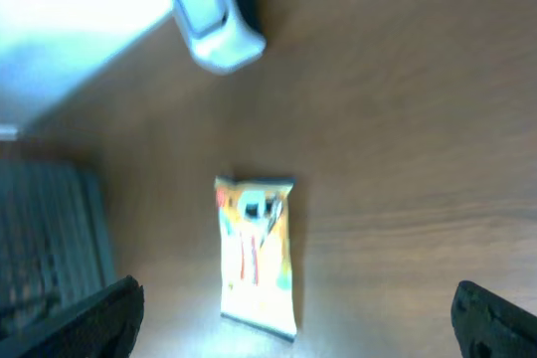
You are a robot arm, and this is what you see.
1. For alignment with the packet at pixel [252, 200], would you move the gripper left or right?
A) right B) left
B)
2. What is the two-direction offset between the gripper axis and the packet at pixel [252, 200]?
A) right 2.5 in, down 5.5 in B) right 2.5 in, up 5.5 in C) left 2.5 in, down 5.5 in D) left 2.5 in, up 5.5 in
C)
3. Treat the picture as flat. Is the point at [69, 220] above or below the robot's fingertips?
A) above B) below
A)
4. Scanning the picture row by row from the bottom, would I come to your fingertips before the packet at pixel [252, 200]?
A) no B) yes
B)
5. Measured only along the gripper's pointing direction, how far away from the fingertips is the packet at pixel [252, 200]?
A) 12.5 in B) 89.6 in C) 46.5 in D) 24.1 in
A)
